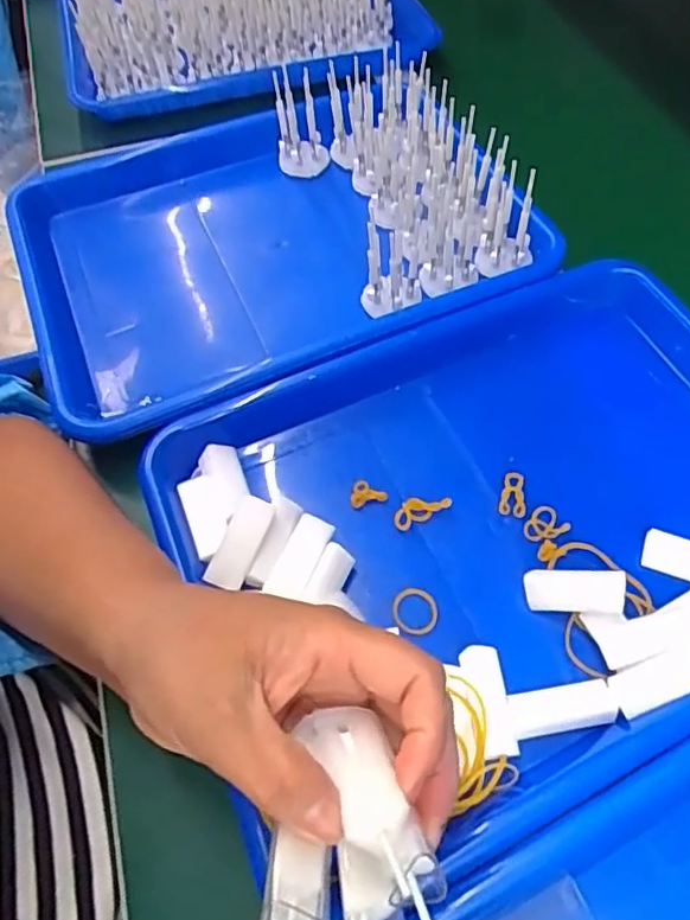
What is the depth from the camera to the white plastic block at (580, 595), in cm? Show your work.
Edge pixels: (524, 592), (625, 593)
Actual size across the view ~ 4.9 cm
Size in the image = sqrt((625 - 524)**2 + (593 - 592)**2) = 101 px
Focal length ~ 670 px
Depth = focal length * actual size / size in the image = 670 * 4.9 / 101 = 32.5 cm
